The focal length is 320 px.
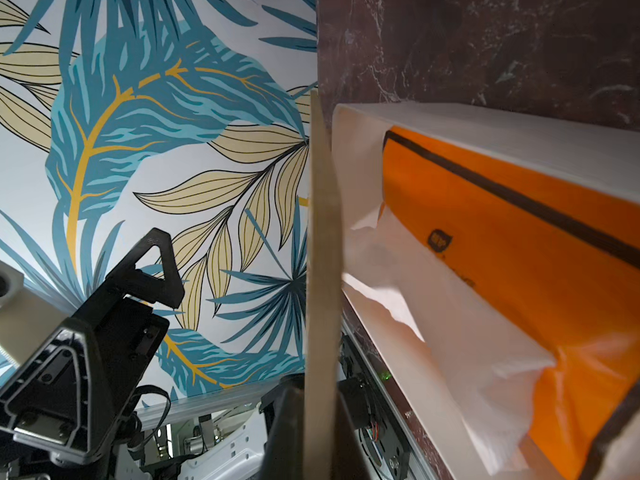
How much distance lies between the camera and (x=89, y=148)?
0.523 m

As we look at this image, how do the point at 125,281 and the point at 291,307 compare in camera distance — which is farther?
the point at 291,307

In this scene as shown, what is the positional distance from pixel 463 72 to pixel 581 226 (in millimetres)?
175

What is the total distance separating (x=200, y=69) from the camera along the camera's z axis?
52.9cm

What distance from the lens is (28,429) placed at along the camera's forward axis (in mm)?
186

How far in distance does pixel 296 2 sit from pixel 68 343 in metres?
0.576

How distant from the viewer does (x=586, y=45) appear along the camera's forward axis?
0.490 feet

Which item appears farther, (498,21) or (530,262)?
(498,21)

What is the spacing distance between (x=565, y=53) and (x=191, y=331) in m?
0.738

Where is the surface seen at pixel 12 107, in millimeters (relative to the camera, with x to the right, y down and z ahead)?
(-469, -189, 473)

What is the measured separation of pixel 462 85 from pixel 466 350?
189 mm

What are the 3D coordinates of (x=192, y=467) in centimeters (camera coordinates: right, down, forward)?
(-19.1, 31.7, 49.0)

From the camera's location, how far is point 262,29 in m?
0.536

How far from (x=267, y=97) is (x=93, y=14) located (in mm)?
280

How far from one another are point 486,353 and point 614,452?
0.130ft

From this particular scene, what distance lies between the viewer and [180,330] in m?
0.701

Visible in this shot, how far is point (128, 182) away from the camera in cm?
56.0

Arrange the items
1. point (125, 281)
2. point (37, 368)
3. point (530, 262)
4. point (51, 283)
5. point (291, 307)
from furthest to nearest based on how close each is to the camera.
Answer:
point (291, 307)
point (51, 283)
point (125, 281)
point (37, 368)
point (530, 262)

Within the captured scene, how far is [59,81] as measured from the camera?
0.479 metres

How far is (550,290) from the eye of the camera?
99 millimetres

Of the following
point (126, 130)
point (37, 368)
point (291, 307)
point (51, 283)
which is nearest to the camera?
point (37, 368)

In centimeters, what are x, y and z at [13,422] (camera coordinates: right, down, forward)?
(-17.6, 9.7, 18.5)
